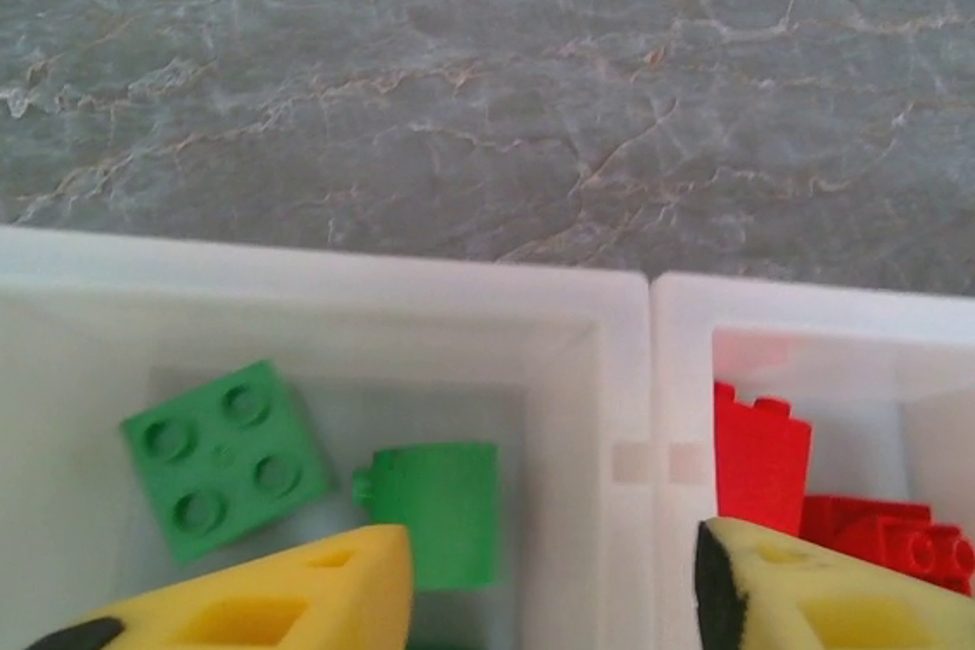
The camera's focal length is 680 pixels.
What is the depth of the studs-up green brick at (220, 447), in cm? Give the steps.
Real size ~ 3.1 cm
Endpoints: (195, 390), (256, 525)
Apparent size = sqrt((256 - 195)**2 + (525 - 390)**2) = 148 px
Distance from the camera = focal length * real size / apparent size = 680 * 3.1 / 148 = 14.2 cm
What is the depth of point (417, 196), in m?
0.206
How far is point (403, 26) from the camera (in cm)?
22.0
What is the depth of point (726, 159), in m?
0.230
